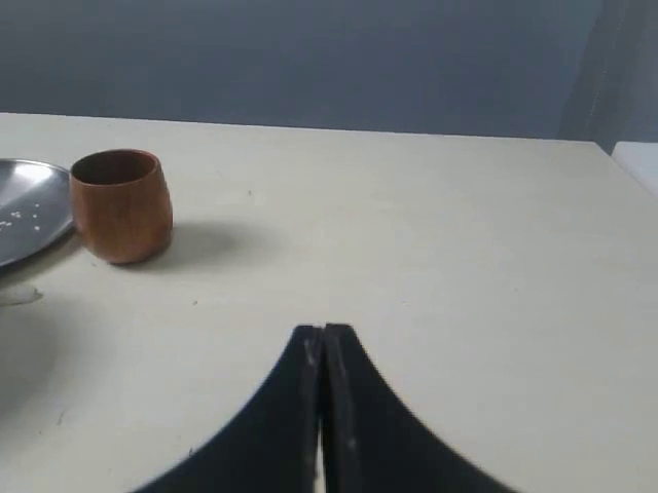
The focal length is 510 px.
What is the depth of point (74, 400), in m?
0.312
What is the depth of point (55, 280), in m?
0.401
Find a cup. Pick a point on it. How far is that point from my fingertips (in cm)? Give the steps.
Where the fingertips would meet: at (325, 360), depth ≈ 12.0 cm
Cup: at (119, 205), depth ≈ 37.9 cm
Ahead = object depth − fingertip depth = 37.9 − 12.0 = 25.9 cm
Right of the fingertips ≈ -15.4 cm
Down from the fingertips ≈ -4.7 cm
Total distance = √(ahead² + right² + down²) = √(25.9² + (-15.4)² + (-4.7)²) = 30.5 cm
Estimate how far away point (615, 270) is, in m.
0.449
